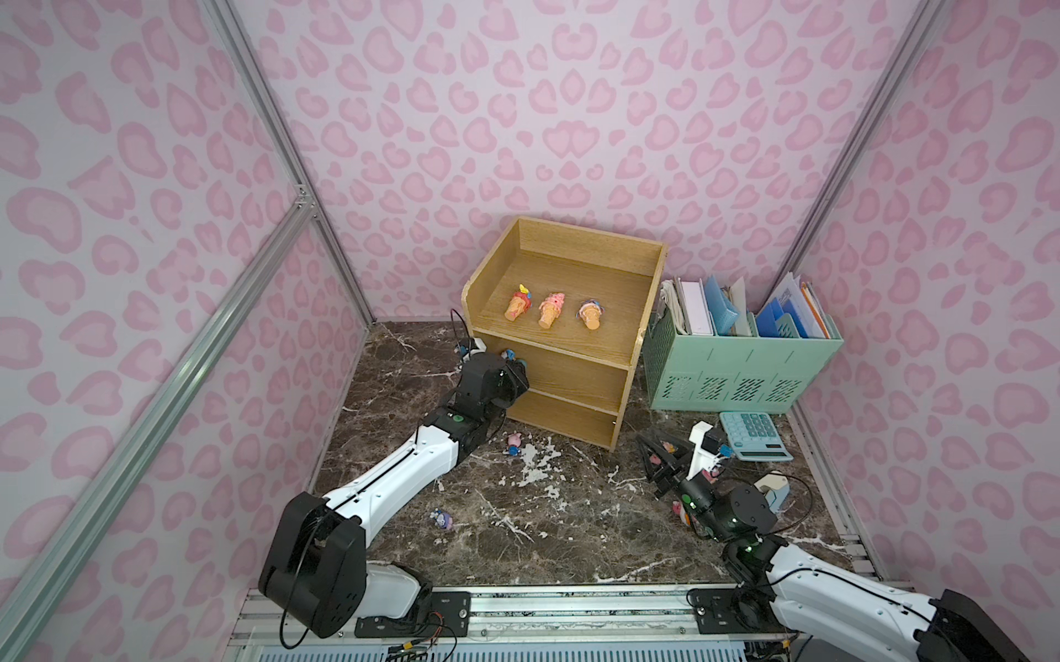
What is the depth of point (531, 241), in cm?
88.9
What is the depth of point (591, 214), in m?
1.027
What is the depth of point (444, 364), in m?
1.139
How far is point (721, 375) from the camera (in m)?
0.917
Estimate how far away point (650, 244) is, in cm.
80.8
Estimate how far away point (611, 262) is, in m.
0.861
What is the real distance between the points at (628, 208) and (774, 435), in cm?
64.2
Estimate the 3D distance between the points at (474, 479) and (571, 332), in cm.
41.2
